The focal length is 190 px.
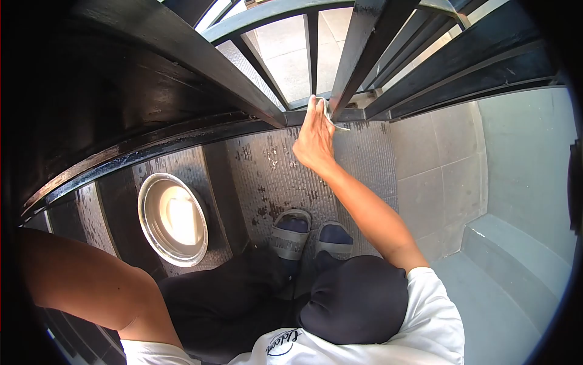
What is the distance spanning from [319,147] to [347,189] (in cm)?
10.2

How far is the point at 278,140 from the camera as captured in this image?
0.541 metres

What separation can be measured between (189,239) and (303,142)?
0.345 meters

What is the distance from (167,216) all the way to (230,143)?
29.4cm

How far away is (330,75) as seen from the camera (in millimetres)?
809

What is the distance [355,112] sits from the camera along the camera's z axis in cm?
48.5

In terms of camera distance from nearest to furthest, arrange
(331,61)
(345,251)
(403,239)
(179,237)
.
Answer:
(403,239), (179,237), (345,251), (331,61)

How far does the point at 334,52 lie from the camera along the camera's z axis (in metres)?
0.780

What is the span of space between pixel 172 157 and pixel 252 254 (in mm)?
339

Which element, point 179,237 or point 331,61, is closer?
point 179,237

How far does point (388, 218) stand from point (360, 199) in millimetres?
66

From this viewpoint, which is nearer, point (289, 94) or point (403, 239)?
point (403, 239)

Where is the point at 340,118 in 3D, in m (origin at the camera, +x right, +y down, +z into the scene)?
(0.118, -0.183, 0.468)

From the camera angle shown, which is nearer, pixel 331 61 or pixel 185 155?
pixel 185 155

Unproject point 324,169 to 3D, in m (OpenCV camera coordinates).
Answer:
(0.054, -0.036, 0.367)

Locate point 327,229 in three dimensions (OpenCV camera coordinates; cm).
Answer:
(9.4, 12.7, 55.4)

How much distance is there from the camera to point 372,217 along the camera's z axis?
1.059 feet

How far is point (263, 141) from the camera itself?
55.0 cm

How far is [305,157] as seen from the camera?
0.382 m

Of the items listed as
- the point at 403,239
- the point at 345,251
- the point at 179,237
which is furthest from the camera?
the point at 345,251

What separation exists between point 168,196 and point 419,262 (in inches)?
21.84

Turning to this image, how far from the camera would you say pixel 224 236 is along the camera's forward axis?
17.25 inches

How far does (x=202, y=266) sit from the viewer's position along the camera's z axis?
464 mm
